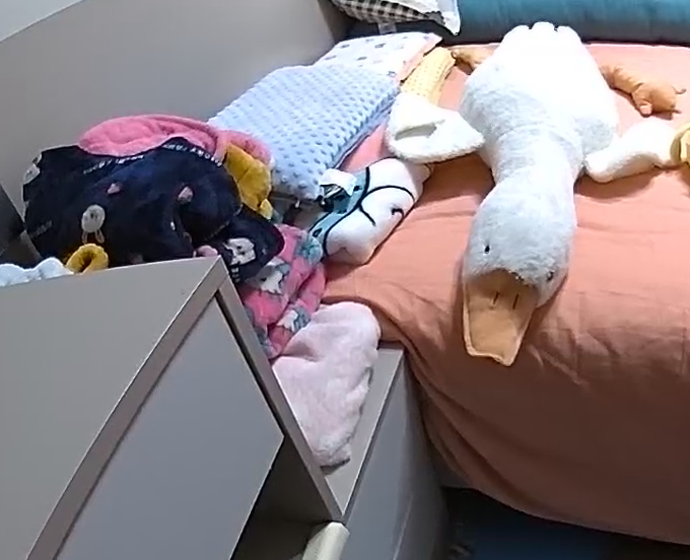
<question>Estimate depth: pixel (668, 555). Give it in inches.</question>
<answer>around 33.2 in</answer>
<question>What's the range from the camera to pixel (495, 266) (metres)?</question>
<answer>around 0.710 m</answer>
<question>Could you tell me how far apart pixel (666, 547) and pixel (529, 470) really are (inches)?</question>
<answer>around 12.1 in</answer>
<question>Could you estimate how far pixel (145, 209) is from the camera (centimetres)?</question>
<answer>around 65.6 cm</answer>
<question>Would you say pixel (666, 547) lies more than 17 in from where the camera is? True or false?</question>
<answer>true</answer>
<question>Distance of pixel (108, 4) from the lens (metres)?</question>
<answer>around 0.965 m</answer>
